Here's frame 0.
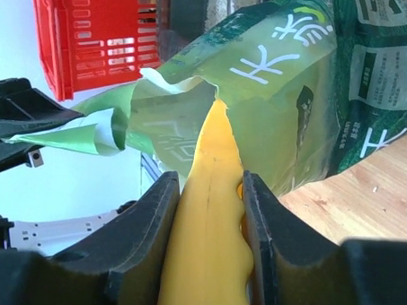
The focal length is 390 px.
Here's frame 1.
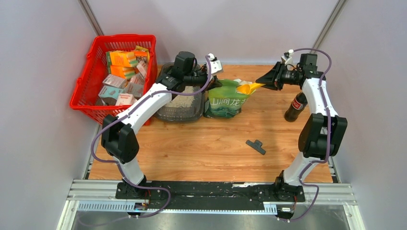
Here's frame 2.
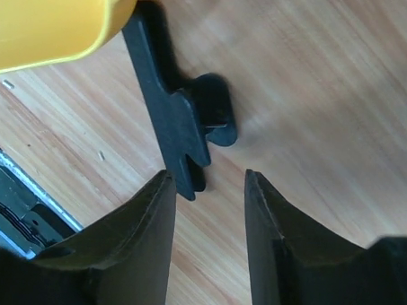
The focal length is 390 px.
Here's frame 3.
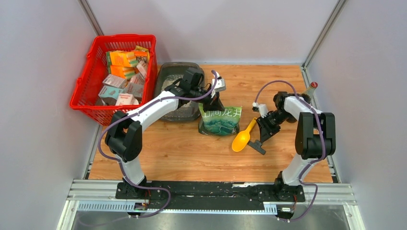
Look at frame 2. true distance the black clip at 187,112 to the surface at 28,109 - 13.3 cm
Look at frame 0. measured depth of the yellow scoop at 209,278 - 8.5 cm
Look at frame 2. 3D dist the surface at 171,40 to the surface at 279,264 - 11.4 cm
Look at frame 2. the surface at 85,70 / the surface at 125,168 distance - 6.3 cm
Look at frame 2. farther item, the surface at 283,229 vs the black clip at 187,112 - The black clip at 187,112
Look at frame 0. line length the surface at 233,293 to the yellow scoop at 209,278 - 0.6 cm
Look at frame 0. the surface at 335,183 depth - 42.1 cm
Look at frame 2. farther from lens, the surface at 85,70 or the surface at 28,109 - The surface at 28,109
